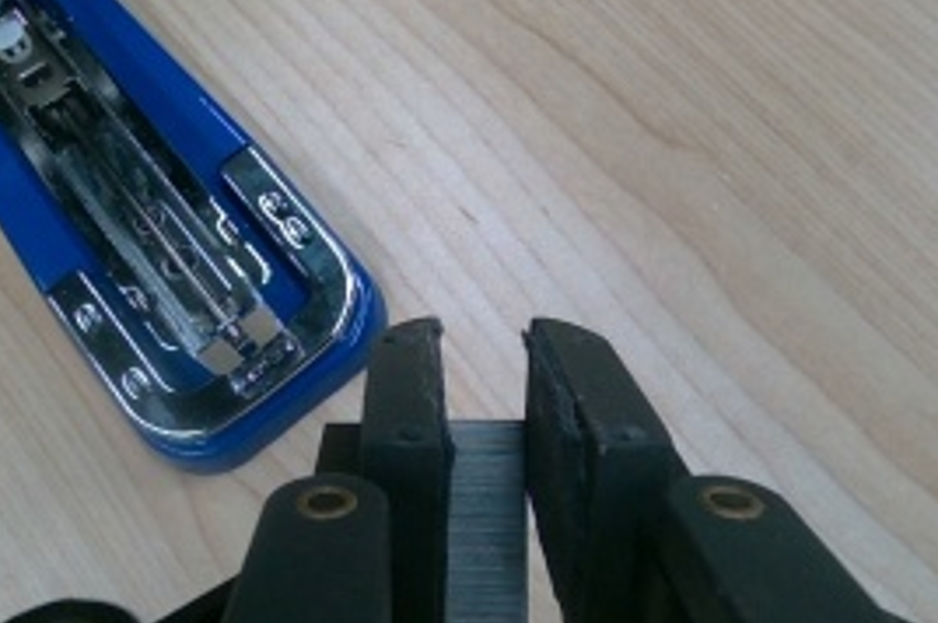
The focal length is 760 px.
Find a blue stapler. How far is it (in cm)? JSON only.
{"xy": [215, 299], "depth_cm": 14.7}
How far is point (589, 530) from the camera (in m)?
0.08
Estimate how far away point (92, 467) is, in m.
0.16
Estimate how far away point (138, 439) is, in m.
0.16
